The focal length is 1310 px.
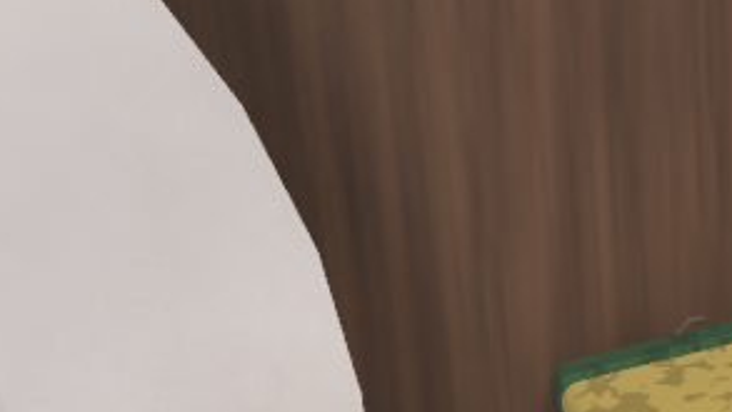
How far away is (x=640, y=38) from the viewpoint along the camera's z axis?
17.8 centimetres

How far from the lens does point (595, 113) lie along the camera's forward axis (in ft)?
0.59

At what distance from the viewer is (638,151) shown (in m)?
0.18

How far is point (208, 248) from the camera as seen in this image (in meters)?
0.17

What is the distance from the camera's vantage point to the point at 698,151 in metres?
0.18
